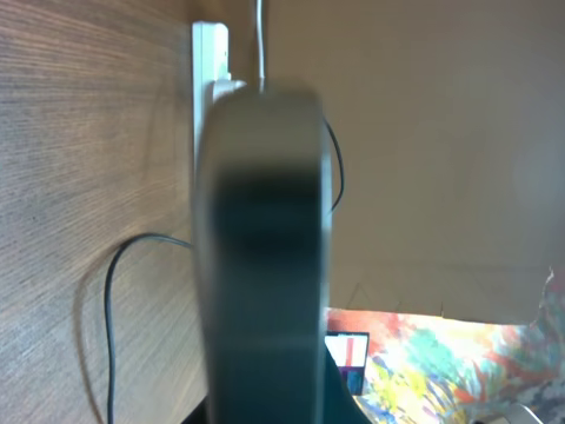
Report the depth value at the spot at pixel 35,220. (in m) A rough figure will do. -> ~0.20 metres
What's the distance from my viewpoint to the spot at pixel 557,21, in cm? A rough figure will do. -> ~68 centimetres
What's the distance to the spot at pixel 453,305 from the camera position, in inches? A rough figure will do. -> ~35 inches
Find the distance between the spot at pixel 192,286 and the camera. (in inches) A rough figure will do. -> ~17 inches
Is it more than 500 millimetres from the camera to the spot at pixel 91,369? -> no
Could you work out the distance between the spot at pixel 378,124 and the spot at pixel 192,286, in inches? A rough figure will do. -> ~20 inches
